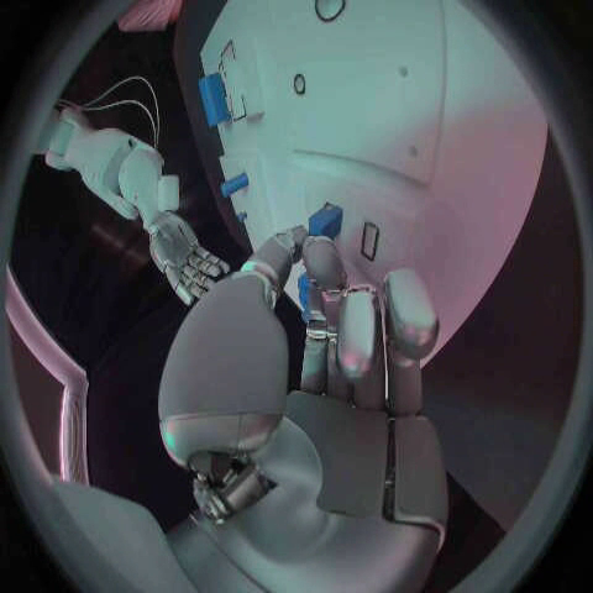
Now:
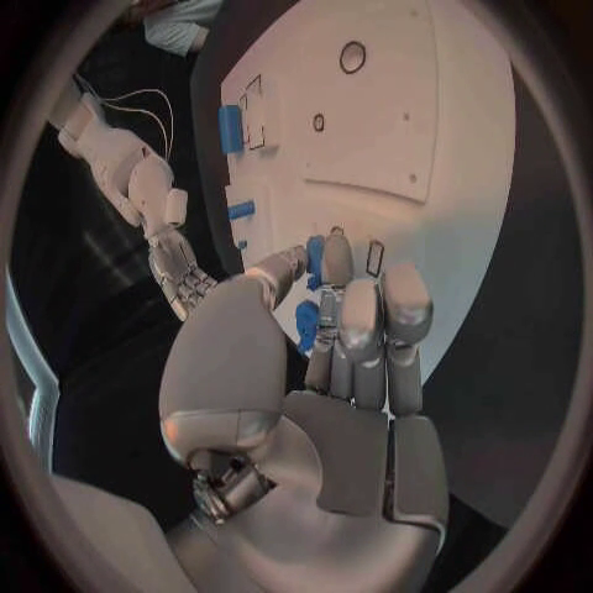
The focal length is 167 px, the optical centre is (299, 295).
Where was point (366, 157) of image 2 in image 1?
[356, 124]
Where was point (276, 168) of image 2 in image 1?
[263, 137]
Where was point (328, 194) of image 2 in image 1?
[318, 166]
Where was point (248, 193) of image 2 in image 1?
[241, 165]
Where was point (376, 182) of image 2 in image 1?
[369, 155]
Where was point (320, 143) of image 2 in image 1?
[304, 108]
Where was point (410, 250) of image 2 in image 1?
[411, 236]
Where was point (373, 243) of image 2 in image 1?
[368, 225]
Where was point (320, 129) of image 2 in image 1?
[302, 91]
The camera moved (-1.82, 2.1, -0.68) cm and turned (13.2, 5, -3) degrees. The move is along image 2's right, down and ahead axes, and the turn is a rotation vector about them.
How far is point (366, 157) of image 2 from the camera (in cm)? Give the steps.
Match in image 1: (356, 124)
Lens distortion: too large to triangulate
Estimated depth ~ 9.6 cm
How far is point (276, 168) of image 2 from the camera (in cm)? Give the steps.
Match in image 1: (263, 137)
Lens distortion: too large to triangulate
Estimated depth ~ 17.9 cm
